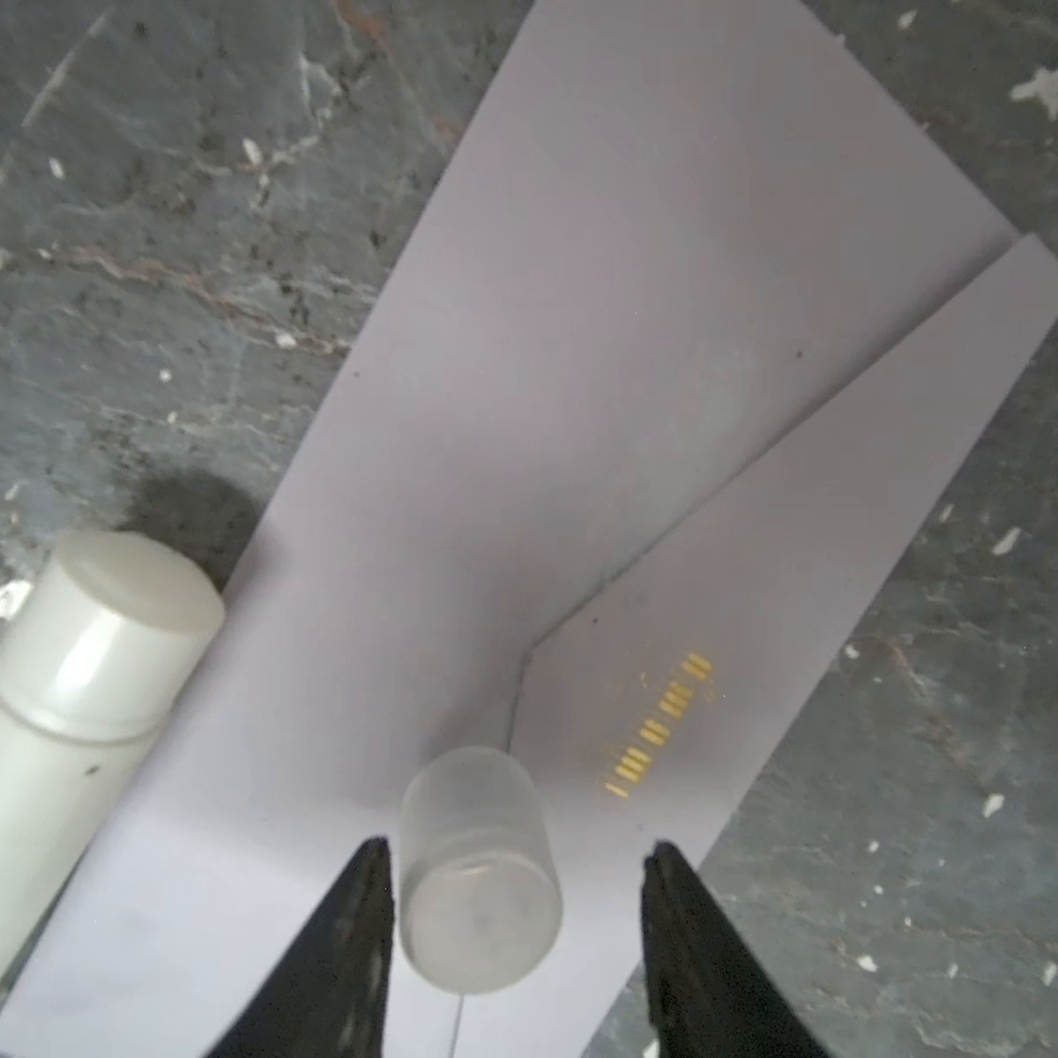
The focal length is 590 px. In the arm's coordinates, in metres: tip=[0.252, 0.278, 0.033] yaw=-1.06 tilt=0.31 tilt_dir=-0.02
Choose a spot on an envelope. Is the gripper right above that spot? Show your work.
Envelope: at (708, 324)
Going straight down, the gripper lands at: (514, 868)
Gap right in the image ≈ 0.038 m
Gap up in the image ≈ 0.081 m
Image right, in the arm's axes = (cos(yaw), sin(yaw)) = (cos(-1.06), sin(-1.06)) = (0.489, -0.872)
Image up, in the arm's axes = (-sin(yaw), cos(yaw)) = (0.872, 0.489)
Move = gap right × image right + gap up × image up = 0.038 × (0.489, -0.872) + 0.081 × (0.872, 0.489) = (0.089, 0.006) m
Target = tip + move = (0.252, 0.278) + (0.089, 0.006) = (0.341, 0.284) m
Distance to move = √(0.089² + 0.006²) = 0.089 m
Lined up (within 0.02 m)? 0.089 ≥ 0.02, so no
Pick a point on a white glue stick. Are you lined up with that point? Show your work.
White glue stick: at (26, 769)
Going straight down, the gripper lands at: (514, 868)
Gap right in the image ≈ -0.066 m
Gap up in the image ≈ 0.023 m
Image right, in the arm's axes = (cos(yaw), sin(yaw)) = (cos(-1.06), sin(-1.06)) = (0.489, -0.872)
Image up, in the arm's axes = (-sin(yaw), cos(yaw)) = (0.872, 0.489)
Move = gap right × image right + gap up × image up = -0.066 × (0.489, -0.872) + 0.023 × (0.872, 0.489) = (-0.012, 0.069) m
Target = tip + move = (0.252, 0.278) + (-0.012, 0.069) = (0.240, 0.347) m
Distance to move = √((-0.012)² + 0.069²) = 0.070 m
Lined up (within 0.02 m)? 0.070 ≥ 0.02, so no
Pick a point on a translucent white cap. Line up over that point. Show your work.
Translucent white cap: at (91, 663)
Going straight down, the gripper lands at: (514, 868)
Gap right in the image ≈ -0.056 m
Gap up in the image ≈ 0.036 m
Image right, in the arm's axes = (cos(yaw), sin(yaw)) = (cos(-1.06), sin(-1.06)) = (0.489, -0.872)
Image up, in the arm's axes = (-sin(yaw), cos(yaw)) = (0.872, 0.489)
Move = gap right × image right + gap up × image up = -0.056 × (0.489, -0.872) + 0.036 × (0.872, 0.489) = (0.004, 0.066) m
Target = tip + move = (0.252, 0.278) + (0.004, 0.066) = (0.256, 0.344) m
Distance to move = √(0.004² + 0.066²) = 0.066 m
Lined up before the move (within 0.02 m)? 0.066 ≥ 0.02, so no
